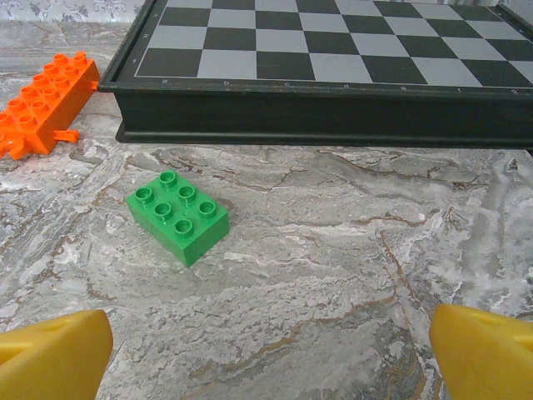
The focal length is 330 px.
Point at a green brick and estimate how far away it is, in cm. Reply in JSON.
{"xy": [181, 217], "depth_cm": 17.1}
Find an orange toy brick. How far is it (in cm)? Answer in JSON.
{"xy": [36, 120], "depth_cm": 21.4}
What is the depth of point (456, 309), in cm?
8.5
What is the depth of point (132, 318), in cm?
15.4
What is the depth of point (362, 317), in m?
0.160
